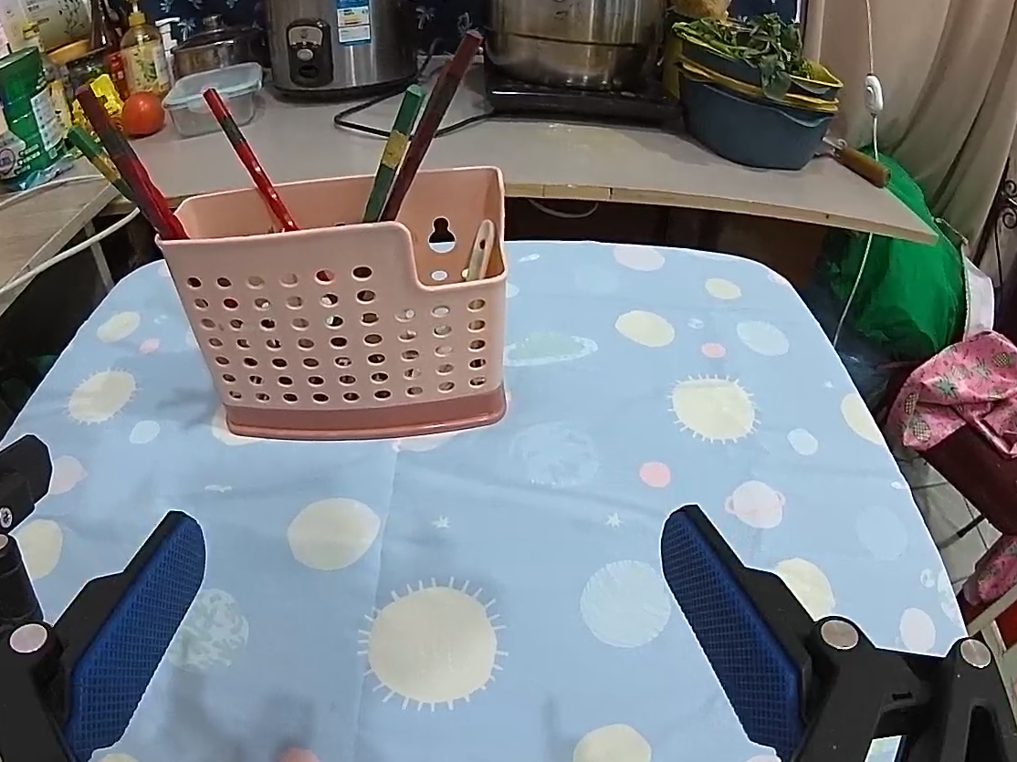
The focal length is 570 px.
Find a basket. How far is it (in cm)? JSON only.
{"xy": [356, 328], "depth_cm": 30.0}
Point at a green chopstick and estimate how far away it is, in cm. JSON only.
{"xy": [392, 156], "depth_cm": 22.6}
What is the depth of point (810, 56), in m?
0.771
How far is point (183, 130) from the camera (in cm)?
72.9
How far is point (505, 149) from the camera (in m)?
0.632
